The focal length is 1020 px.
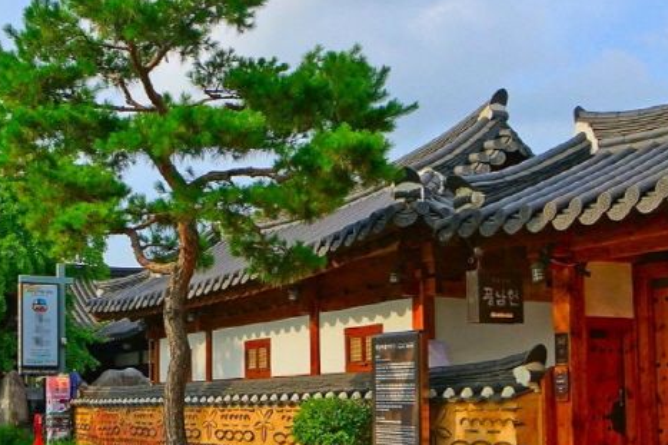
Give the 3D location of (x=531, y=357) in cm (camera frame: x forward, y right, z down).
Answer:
(1065, 200, 138)

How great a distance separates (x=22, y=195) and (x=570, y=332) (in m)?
5.94

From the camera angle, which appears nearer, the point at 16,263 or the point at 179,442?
the point at 179,442

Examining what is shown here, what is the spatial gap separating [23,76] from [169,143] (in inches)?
75.9

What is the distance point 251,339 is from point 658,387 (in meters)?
8.62

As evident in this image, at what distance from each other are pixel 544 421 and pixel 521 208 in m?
2.33

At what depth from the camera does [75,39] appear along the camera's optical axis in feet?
34.8

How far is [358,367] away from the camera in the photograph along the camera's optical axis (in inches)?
597

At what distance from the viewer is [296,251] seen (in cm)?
1169

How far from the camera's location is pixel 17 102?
35.3 ft

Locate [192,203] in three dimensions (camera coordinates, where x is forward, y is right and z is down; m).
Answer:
(10.48, -1.47, -0.19)

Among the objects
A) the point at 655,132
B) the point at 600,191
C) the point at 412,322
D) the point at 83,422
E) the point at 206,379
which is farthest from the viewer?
the point at 83,422

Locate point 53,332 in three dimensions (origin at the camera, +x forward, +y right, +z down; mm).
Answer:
(22436, -6338, 2480)

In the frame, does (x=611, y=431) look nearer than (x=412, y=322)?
Yes

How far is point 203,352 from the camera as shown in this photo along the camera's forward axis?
19748 millimetres

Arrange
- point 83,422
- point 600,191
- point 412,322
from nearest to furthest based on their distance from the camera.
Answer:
point 600,191 → point 412,322 → point 83,422

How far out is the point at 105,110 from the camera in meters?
10.8

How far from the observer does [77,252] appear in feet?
35.3

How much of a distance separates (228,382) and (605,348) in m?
7.78

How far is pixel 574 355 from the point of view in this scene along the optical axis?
35.1ft

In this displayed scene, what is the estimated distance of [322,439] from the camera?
525 inches

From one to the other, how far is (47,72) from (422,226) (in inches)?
189

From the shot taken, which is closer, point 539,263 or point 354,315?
point 539,263
